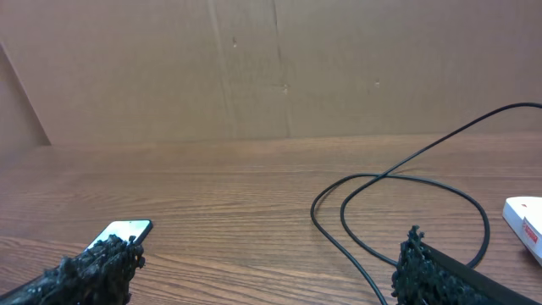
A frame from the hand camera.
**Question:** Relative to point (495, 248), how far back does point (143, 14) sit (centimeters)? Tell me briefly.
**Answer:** 33 cm, approximately.

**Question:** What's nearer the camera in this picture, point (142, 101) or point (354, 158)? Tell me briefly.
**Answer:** Point (354, 158), it seems.

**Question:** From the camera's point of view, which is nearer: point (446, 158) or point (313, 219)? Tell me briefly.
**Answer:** Point (313, 219) is closest.

